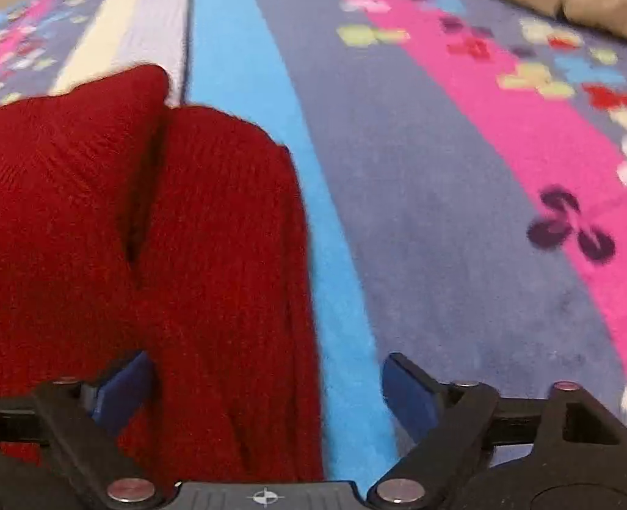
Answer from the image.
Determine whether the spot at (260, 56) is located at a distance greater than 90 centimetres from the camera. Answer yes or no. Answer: no
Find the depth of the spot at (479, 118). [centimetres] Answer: That's 33.6 centimetres.
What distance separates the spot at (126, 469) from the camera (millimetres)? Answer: I'd say 60 millimetres.
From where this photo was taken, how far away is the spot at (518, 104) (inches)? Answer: The spot at (518, 104) sits about 13.6 inches away.
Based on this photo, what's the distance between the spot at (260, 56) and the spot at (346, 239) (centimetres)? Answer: Straight line: 29.1 centimetres.
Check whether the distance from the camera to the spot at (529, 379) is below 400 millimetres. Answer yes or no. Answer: yes
